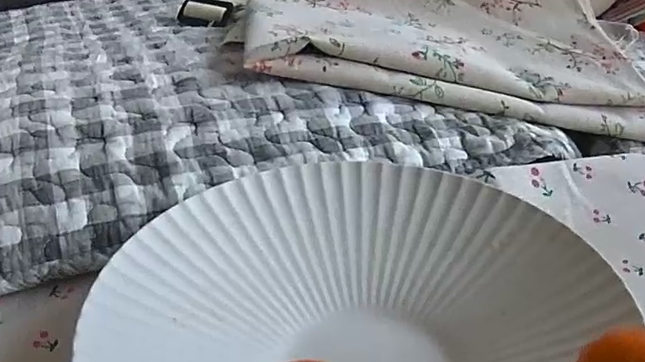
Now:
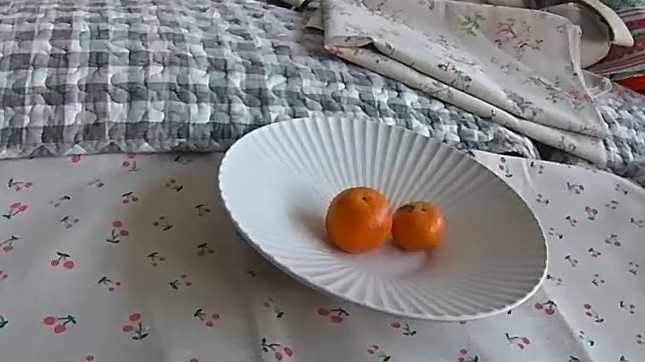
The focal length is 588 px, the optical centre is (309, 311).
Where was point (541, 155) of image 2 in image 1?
[581, 150]
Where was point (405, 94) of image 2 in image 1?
[376, 106]
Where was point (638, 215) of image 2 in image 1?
out of view
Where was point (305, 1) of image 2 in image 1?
[226, 12]
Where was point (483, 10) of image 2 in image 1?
out of view
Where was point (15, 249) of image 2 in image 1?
out of view
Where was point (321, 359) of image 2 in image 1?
out of view
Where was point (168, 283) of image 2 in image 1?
out of view
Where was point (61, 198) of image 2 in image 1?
out of view
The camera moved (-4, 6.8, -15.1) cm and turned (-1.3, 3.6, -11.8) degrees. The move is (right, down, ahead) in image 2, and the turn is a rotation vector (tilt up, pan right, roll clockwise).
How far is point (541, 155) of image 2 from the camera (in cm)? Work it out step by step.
Same point in image 1: (581, 150)
Lens distortion: too large to triangulate
Estimated depth ≈ 53.4 cm
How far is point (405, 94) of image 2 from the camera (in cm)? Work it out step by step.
Same point in image 1: (376, 106)
Lens distortion: too large to triangulate
Estimated depth ≈ 48.3 cm
